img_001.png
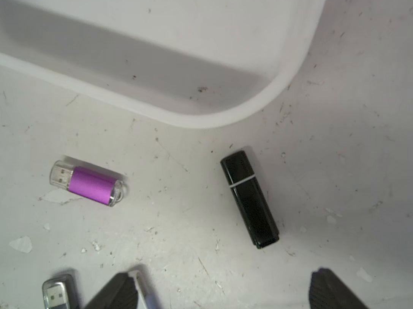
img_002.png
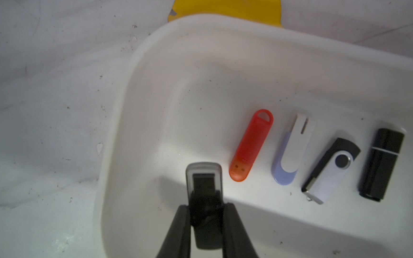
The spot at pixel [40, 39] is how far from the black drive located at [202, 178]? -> I get 0.212 m.
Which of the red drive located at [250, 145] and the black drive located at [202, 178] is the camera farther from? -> Farther: the red drive
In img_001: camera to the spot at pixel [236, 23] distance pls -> Roughly 0.171 m.
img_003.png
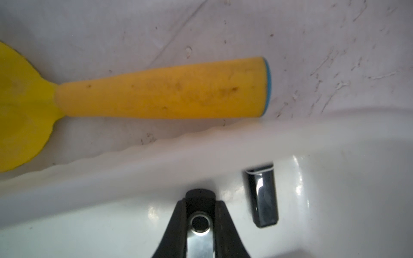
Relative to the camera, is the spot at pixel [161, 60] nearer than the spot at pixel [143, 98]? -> no
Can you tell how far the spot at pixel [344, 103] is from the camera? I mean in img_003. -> Close to 0.094 m.
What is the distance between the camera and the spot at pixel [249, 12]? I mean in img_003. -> It's about 0.082 m away.
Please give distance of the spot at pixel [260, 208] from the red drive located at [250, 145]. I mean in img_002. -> Estimated: 0.059 m.
